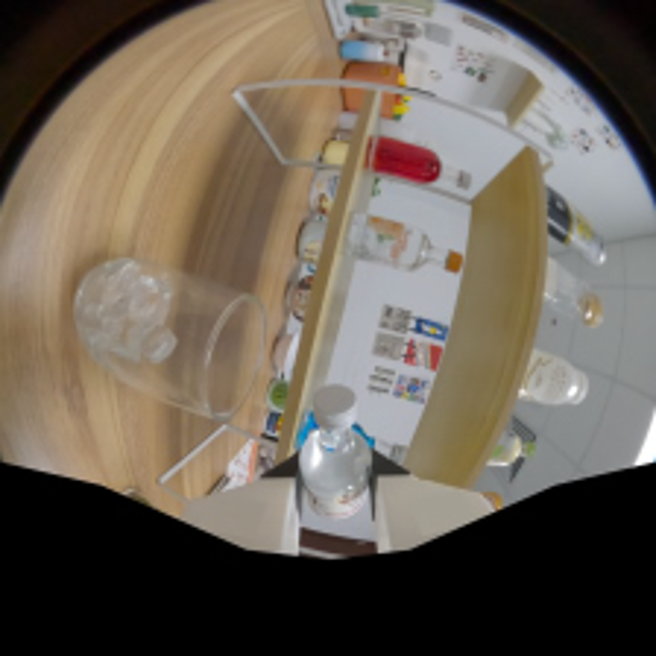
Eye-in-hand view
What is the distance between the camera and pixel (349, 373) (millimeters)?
2057 millimeters
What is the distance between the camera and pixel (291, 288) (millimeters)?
615 millimeters
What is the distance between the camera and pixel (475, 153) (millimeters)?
929 millimeters
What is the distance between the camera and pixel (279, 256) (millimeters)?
492 millimeters
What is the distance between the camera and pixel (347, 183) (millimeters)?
162 millimeters
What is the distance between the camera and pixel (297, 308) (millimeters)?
582 millimeters
